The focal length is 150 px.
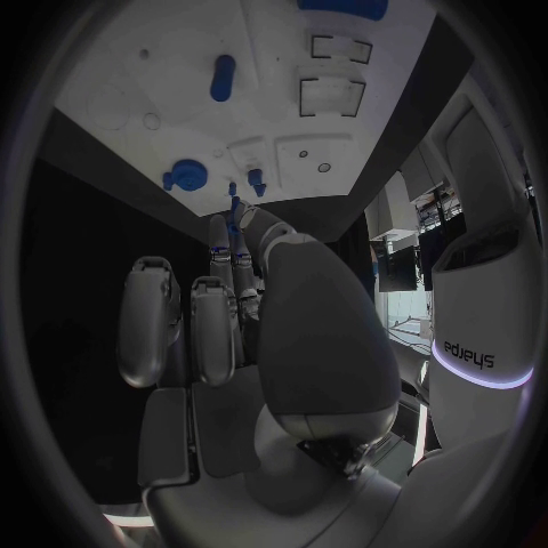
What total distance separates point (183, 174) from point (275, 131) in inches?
5.90

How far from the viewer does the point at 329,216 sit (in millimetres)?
450

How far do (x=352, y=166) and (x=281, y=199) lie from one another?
0.165 metres

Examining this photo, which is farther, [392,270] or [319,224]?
[392,270]

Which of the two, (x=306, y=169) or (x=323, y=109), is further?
(x=306, y=169)

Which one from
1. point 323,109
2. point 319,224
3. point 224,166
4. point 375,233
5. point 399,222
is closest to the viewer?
point 323,109

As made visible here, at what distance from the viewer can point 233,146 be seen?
0.610 feet

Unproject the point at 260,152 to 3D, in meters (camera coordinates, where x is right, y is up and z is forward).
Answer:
(-0.015, 0.144, 0.201)

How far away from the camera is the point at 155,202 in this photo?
274 millimetres

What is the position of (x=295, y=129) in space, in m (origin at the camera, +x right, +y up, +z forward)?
(0.032, 0.153, 0.168)

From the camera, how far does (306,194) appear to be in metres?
0.324

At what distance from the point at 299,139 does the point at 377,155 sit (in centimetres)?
15.2

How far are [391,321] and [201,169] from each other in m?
3.973

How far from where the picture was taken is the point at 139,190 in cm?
22.2

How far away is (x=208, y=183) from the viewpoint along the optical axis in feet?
0.834

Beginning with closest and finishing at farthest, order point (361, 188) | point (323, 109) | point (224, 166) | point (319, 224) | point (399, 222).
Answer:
point (323, 109) < point (224, 166) < point (361, 188) < point (319, 224) < point (399, 222)

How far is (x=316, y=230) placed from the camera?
0.563 metres

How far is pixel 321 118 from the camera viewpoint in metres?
0.150

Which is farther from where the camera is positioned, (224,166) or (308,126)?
(224,166)

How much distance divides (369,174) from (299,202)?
0.174 metres

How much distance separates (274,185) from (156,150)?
21.3 centimetres

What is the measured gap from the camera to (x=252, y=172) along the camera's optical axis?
0.230 m

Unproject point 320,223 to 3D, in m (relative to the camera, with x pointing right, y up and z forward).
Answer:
(0.171, 0.139, 0.503)
